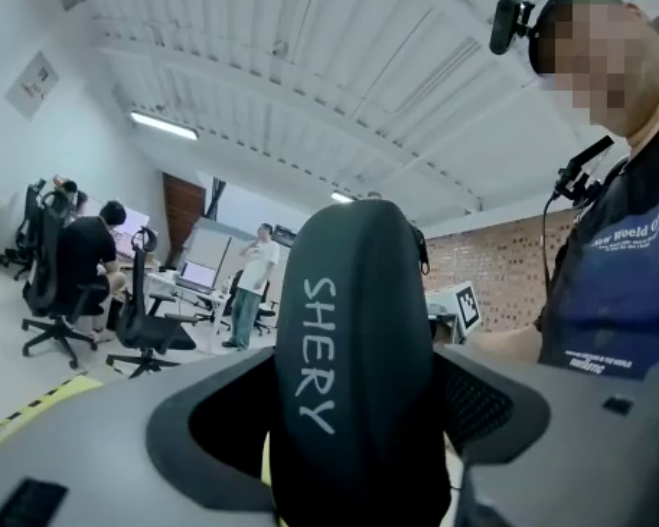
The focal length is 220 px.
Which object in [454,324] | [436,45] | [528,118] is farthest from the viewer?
[528,118]

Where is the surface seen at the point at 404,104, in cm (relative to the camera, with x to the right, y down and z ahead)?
(66.7, -145.3, 159.4)

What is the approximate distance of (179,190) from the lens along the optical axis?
15.727ft

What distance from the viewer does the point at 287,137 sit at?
264.2cm

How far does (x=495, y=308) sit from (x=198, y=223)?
5355 mm

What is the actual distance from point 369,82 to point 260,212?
378.6cm

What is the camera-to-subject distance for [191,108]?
243.0cm

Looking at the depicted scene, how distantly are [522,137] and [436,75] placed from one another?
3.415ft

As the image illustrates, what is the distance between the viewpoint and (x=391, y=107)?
5.531 ft

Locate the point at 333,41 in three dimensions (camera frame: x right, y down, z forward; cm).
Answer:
(-1.2, -171.9, 118.3)

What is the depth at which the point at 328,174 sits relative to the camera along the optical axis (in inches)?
131.09

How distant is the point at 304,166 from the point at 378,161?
1.259 m

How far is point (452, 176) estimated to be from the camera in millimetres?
2345

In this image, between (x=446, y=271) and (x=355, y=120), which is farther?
(x=446, y=271)

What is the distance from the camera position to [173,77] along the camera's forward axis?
1840 mm

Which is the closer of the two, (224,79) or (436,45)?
(436,45)

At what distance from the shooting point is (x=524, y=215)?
1869 millimetres

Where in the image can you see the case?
[355, 359]
